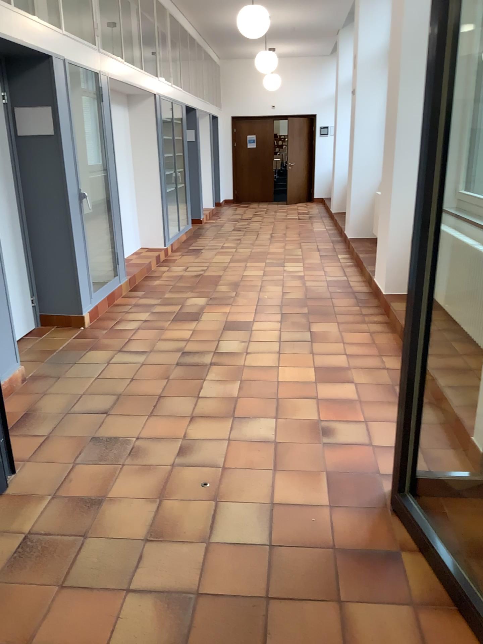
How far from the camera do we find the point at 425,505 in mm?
2314

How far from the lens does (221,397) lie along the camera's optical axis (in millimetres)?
3334

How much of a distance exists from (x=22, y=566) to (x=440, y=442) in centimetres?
203

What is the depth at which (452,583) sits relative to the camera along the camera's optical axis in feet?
5.85

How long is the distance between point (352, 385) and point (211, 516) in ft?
5.01

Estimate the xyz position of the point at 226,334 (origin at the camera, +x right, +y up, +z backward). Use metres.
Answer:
(-0.12, -0.16, -4.42)

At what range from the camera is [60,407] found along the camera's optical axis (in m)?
3.22

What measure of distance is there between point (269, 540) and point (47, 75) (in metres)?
3.73

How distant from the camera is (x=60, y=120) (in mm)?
4191

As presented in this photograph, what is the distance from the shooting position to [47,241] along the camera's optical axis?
4.49 metres

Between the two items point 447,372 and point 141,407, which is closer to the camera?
point 141,407

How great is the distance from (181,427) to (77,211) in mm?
2367

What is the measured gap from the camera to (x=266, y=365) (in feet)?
12.5

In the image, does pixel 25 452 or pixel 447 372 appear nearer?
pixel 25 452

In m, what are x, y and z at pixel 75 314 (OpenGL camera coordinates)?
(-1.45, 0.00, -4.70)

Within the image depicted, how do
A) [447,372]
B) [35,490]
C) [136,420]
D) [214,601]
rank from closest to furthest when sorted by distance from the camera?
[214,601], [35,490], [136,420], [447,372]

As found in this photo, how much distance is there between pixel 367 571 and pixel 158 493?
96cm

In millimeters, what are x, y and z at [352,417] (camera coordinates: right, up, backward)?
(639, -587, -3057)

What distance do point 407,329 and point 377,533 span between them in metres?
0.83

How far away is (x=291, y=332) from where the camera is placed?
14.6ft

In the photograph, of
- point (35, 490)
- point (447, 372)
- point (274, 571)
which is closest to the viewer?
point (274, 571)

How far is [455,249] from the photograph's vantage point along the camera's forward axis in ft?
13.6

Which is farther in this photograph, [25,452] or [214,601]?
[25,452]
